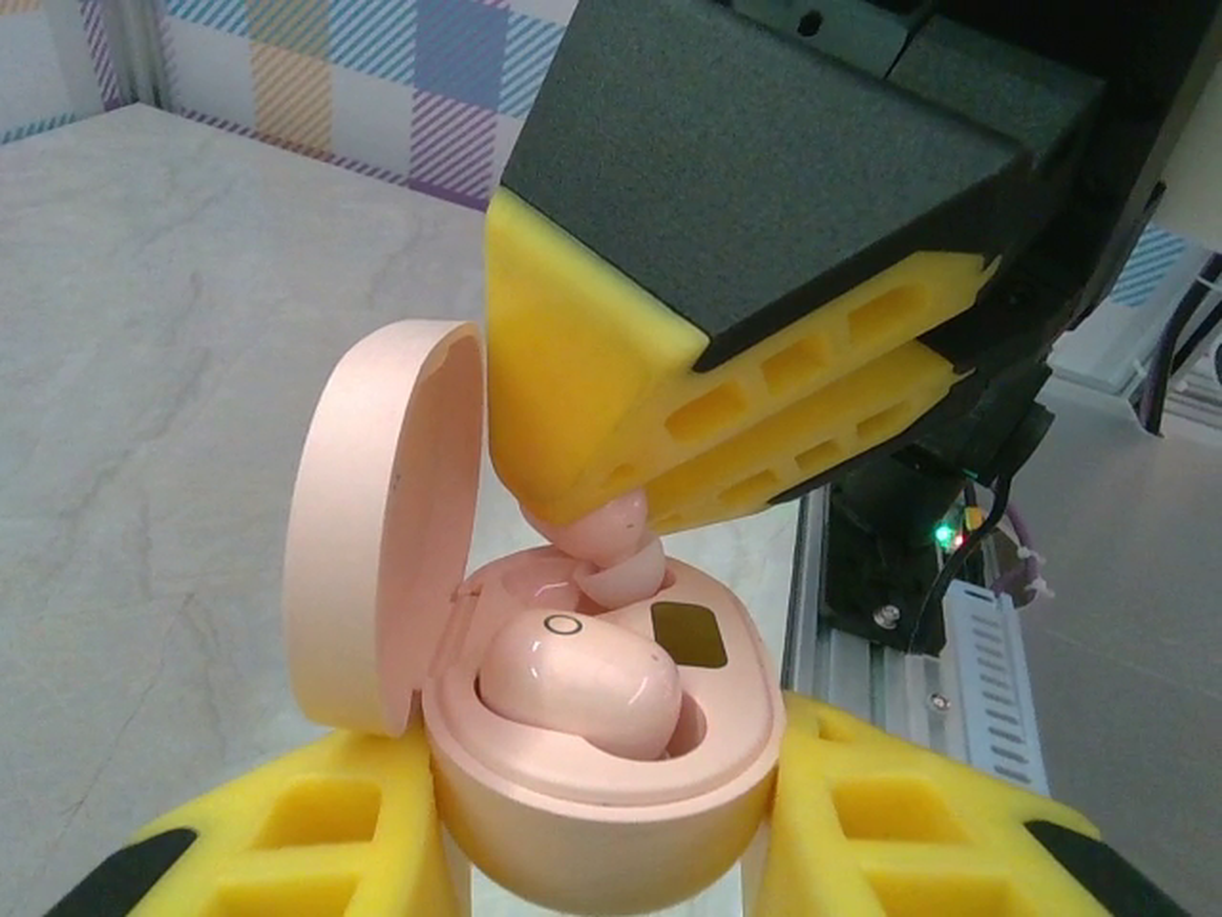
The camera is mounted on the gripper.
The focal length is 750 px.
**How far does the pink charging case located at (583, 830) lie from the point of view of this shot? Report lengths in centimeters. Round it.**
6

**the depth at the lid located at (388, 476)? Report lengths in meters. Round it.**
0.06

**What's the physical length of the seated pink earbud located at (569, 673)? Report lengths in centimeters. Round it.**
2

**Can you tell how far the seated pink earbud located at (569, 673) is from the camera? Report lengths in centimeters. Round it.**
7

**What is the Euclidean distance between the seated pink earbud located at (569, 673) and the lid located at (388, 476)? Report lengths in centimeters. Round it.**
3

